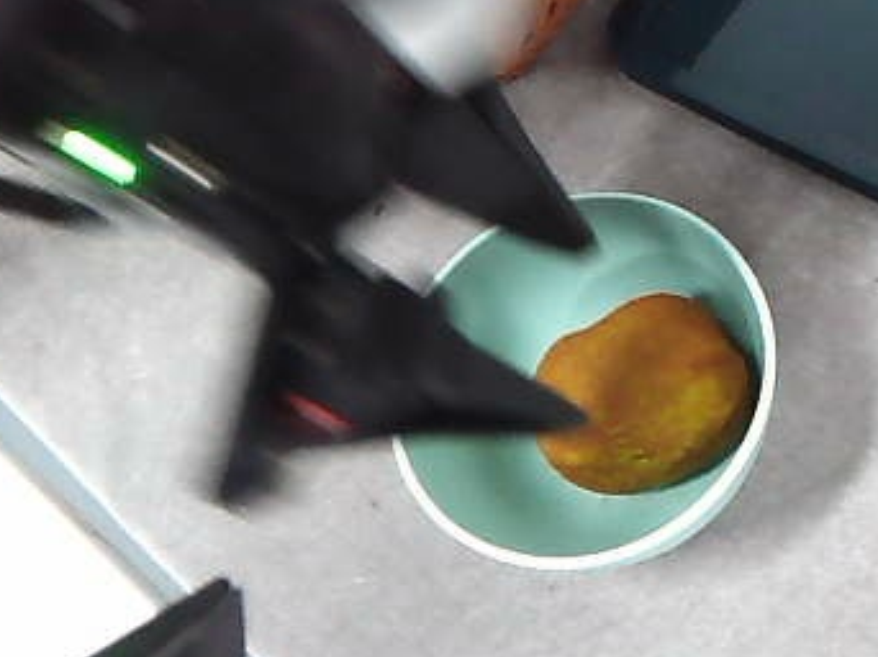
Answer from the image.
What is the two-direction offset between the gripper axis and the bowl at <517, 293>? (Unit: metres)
left by 0.028 metres and down by 0.057 metres
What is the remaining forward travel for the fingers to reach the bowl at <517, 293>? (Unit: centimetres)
26.8 centimetres
